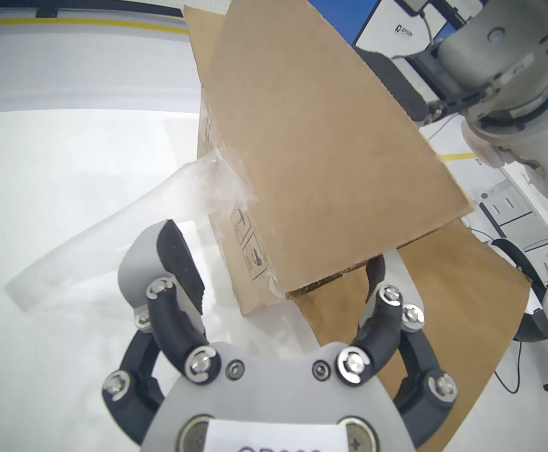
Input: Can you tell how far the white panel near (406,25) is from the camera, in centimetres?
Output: About 240.1 centimetres.
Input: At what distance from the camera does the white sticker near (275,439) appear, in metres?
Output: About 0.050 metres.
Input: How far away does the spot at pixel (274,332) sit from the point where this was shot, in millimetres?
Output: About 290 millimetres.
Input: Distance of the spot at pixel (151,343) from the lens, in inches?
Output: About 3.0 inches.
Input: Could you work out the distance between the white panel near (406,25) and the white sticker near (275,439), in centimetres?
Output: About 390.8 centimetres.
